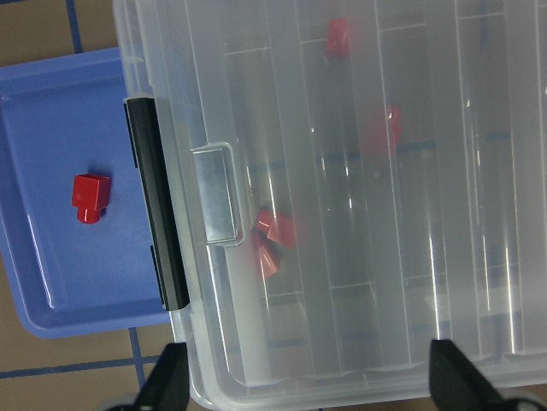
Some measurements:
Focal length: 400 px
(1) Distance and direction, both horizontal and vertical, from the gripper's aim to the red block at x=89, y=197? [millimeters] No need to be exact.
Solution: 235 left, 34 up
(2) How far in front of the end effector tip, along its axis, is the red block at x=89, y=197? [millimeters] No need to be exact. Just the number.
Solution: 311
